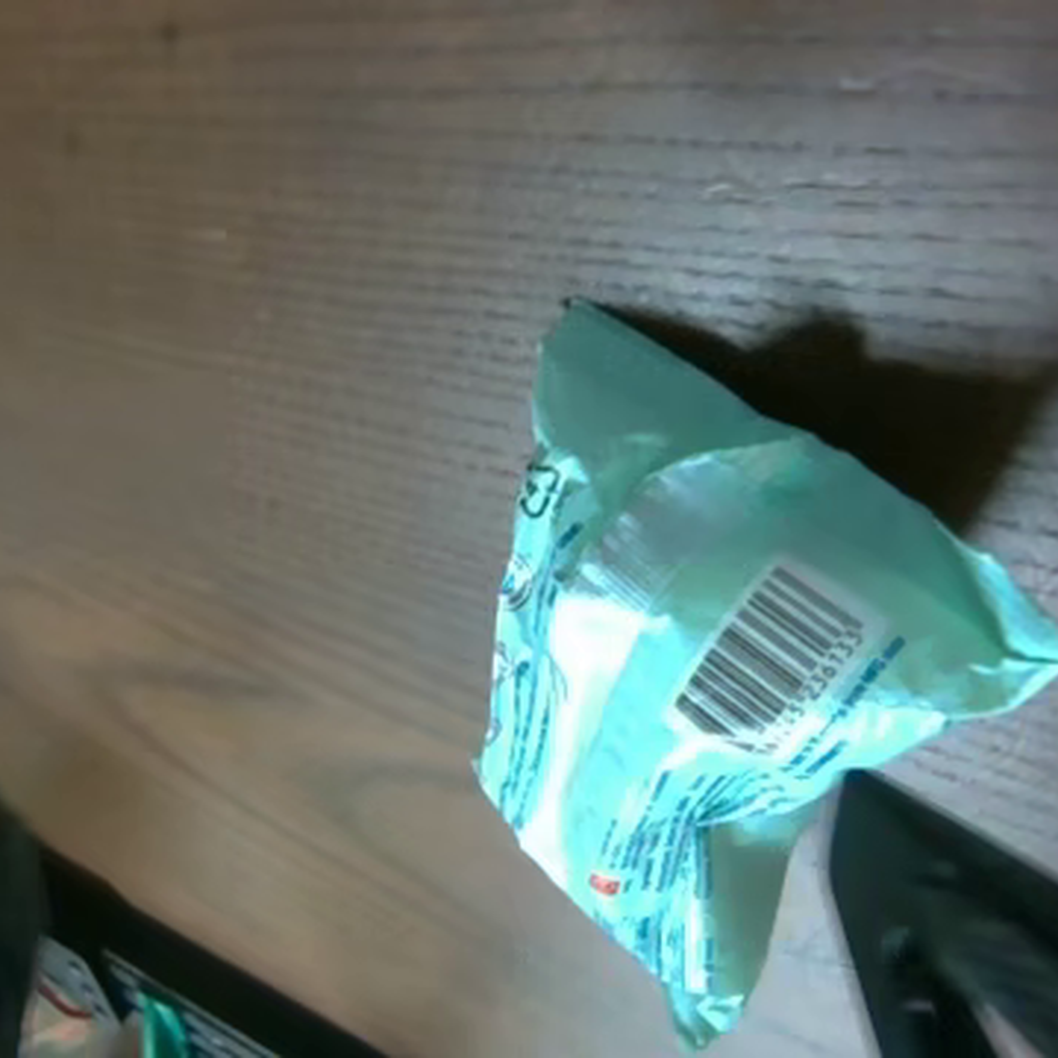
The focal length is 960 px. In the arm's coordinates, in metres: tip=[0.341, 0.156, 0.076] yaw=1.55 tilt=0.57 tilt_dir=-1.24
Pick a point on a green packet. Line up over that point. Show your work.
Green packet: at (756, 627)
Spot straight below the gripper: (602, 596)
Gap right in the image ≈ 0.020 m
Gap up in the image ≈ 0.003 m
Image right, in the arm's axes = (cos(yaw), sin(yaw)) = (cos(1.55), sin(1.55)) = (0.021, 1.000)
Image up, in the arm's axes = (-sin(yaw), cos(yaw)) = (-1.000, 0.021)
Move = gap right · image right + gap up · image up = 0.020 · (0.021, 1.000) + 0.003 · (-1.000, 0.021) = (-0.003, 0.020) m
New position = tip + move = (0.341, 0.156) + (-0.003, 0.020) = (0.338, 0.176) m
Distance to move = √((-0.003)² + 0.020²) = 0.02022 m
Lined up to begin with (within 0.02 m)? 0.02022 ≥ 0.02, so no
